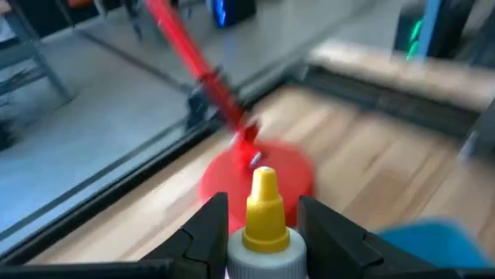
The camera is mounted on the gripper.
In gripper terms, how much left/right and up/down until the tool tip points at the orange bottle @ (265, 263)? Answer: Left 0.4cm, then down 0.2cm.
